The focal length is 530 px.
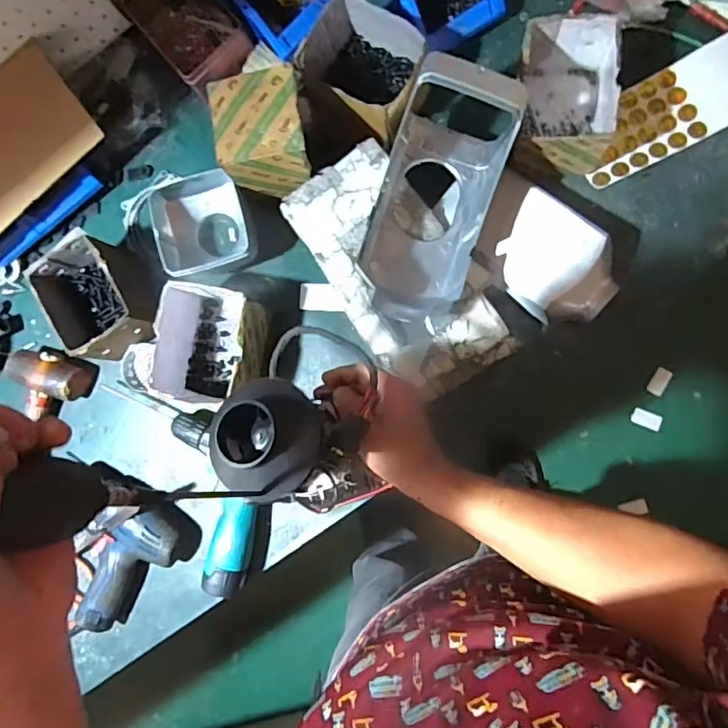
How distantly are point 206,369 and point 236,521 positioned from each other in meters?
0.21

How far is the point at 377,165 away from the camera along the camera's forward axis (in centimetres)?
65.0

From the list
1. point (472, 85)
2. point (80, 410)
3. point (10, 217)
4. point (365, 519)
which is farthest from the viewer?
point (365, 519)

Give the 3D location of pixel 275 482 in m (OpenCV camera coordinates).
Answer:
(-0.072, 0.097, 0.433)

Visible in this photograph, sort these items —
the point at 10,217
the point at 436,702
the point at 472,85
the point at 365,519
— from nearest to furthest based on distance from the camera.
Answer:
the point at 436,702, the point at 472,85, the point at 10,217, the point at 365,519

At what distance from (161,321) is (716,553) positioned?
60.0cm

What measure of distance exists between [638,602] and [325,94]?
2.185 feet

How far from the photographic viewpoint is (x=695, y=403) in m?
1.31

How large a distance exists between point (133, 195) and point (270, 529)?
521 mm

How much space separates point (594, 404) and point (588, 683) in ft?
3.92

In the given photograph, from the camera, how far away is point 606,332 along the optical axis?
1272mm

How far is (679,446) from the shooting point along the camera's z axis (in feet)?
4.34

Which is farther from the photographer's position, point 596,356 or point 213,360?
point 596,356

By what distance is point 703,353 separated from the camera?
1283mm

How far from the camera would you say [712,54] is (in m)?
0.65

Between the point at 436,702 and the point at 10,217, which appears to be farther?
the point at 10,217

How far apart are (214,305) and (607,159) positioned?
1.803ft

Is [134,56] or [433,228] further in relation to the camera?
[134,56]

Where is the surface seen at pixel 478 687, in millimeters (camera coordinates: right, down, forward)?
(56, 159, 263)

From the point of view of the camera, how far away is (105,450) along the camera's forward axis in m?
0.77

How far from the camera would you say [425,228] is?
638mm

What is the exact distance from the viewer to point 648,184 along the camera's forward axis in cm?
66.0

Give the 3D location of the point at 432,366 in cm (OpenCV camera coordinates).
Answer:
(8.1, 0.3, 63.1)
